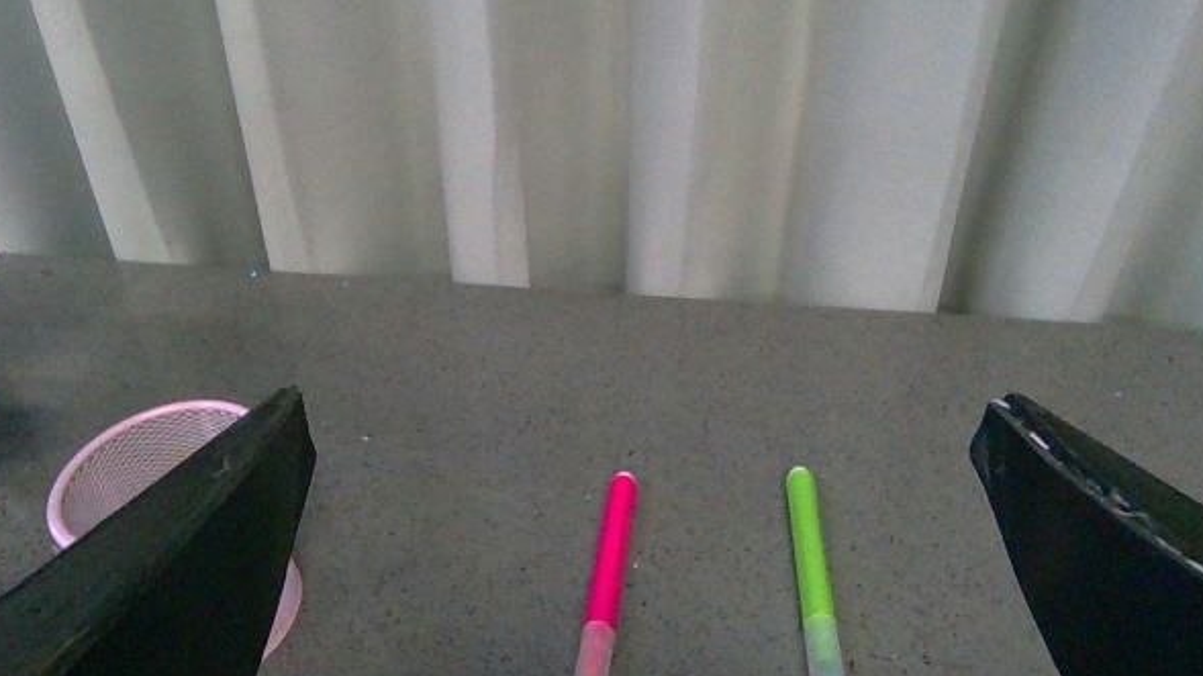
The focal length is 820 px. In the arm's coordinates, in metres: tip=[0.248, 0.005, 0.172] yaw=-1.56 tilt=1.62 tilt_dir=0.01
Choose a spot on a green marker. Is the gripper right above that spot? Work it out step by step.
Green marker: at (809, 572)
Going straight down, the gripper lands: below the image
Offset right in the image ≈ 0.106 m
Offset up in the image ≈ 0.206 m
Image right, in the arm's axes = (cos(yaw), sin(yaw)) = (cos(-1.56), sin(-1.56)) = (0.011, -1.000)
Image up, in the arm's axes = (-sin(yaw), cos(yaw)) = (1.000, 0.011)
Move = offset right × image right + offset up × image up = 0.106 × (0.011, -1.000) + 0.206 × (1.000, 0.011) = (0.207, -0.104) m
Target = tip + move = (0.248, 0.005) + (0.207, -0.104) = (0.455, -0.099) m
Length of the move = √(0.207² + (-0.104)²) = 0.232 m
Lined up (within 0.02 m)? 0.232 ≥ 0.02, so no
